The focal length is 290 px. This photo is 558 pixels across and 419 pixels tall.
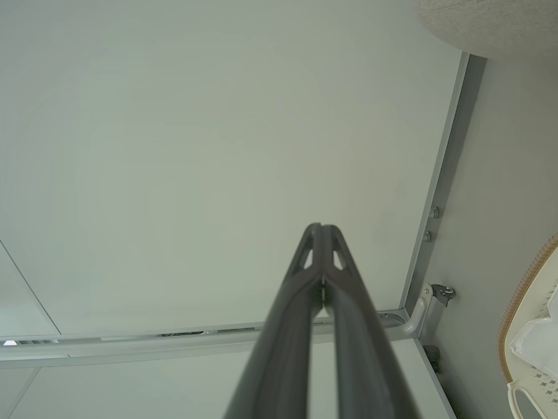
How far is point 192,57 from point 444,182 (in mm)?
729

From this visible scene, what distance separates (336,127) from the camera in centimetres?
65.9

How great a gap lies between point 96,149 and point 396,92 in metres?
0.685

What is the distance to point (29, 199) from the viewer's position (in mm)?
737

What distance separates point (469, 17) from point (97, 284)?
1035 mm

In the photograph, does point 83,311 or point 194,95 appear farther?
point 83,311

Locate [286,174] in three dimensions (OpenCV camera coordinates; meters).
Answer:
(0.021, -0.087, 0.717)

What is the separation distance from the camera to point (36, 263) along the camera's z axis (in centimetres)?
84.0

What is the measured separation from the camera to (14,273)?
82.9 centimetres

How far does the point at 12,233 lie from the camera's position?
78.6 centimetres

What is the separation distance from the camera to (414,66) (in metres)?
0.586

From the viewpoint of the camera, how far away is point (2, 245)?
30.87 inches

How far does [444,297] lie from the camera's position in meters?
0.738

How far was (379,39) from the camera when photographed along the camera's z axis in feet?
1.855

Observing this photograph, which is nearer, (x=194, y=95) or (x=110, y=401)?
(x=194, y=95)

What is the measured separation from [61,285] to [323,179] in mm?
815

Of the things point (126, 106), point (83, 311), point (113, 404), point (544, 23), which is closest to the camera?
point (544, 23)

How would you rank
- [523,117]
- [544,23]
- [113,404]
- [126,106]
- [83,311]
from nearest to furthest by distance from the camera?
[544,23]
[523,117]
[126,106]
[113,404]
[83,311]

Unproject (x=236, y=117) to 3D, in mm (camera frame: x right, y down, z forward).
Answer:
(-92, -204, 651)

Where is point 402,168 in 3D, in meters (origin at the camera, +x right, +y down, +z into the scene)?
(0.319, -0.105, 0.705)

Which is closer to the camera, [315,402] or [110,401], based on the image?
[315,402]

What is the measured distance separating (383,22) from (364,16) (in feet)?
0.133

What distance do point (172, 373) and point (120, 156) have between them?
625 millimetres
